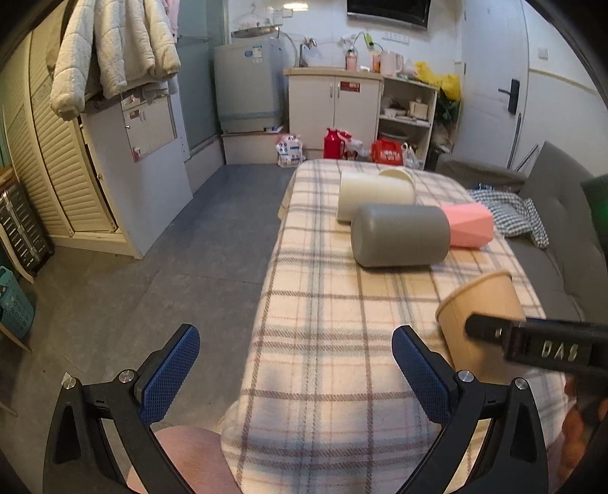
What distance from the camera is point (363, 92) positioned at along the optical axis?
137.6cm

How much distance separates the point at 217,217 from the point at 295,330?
1.17 metres

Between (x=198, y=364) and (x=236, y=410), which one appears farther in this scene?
(x=198, y=364)

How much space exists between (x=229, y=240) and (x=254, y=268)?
0.23 metres

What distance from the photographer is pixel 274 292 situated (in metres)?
0.23

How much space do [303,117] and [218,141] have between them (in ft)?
2.37

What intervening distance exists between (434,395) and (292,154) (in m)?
1.85

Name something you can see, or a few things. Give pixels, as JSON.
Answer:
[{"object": "checked cloth", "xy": [509, 213]}]

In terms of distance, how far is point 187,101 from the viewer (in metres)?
1.17

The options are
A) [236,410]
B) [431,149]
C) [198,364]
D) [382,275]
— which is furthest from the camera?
[431,149]

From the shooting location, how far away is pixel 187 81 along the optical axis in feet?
3.58

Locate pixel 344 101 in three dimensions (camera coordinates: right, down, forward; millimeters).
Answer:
(371, -1209, 1454)

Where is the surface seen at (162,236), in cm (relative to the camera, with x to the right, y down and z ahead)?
(-73.7, -12.9, 114.2)

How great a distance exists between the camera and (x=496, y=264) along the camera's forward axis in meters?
0.26

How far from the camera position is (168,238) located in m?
1.13

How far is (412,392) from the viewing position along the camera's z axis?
0.15 m

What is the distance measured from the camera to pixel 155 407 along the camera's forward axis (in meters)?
0.06

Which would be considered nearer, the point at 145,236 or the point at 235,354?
the point at 235,354
